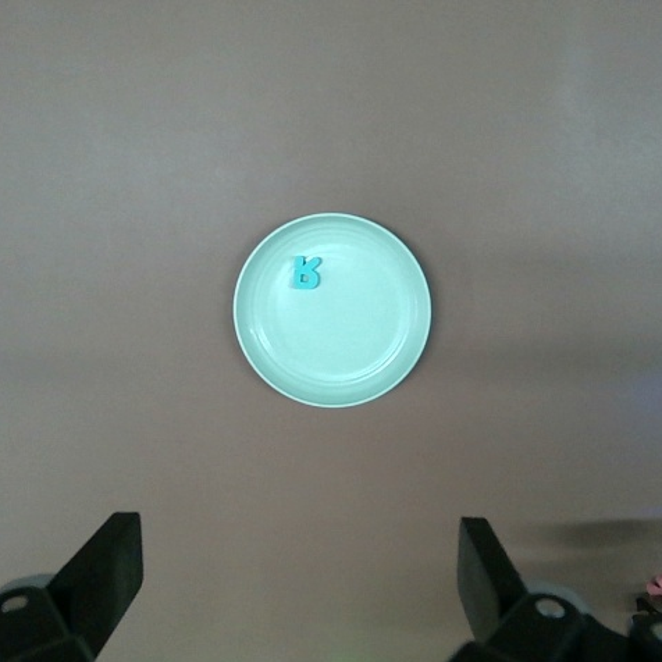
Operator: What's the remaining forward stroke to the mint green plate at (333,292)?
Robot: 16.0 inches
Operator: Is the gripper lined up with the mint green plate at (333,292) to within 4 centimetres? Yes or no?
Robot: no
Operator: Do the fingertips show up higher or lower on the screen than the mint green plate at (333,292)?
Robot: lower
